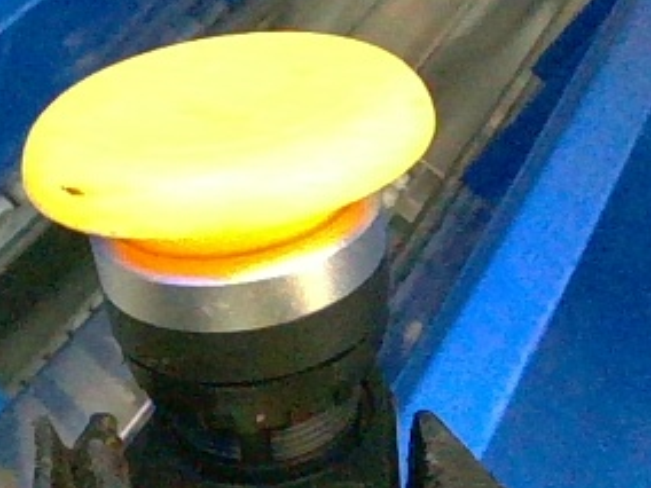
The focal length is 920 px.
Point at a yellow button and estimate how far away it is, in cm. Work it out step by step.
Position in the image: (207, 147)
Edge pixels: (24, 170), (434, 119)
Apparent size = √((434 − 24)² + (170 − 119)²) = 413 px
Real size ≈ 3.8 cm
Depth = focal length × real size / apparent size = 920 × 3.8 / 413 = 8.5 cm
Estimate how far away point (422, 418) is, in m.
0.093
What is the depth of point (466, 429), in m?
0.169
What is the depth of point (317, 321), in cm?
8.2
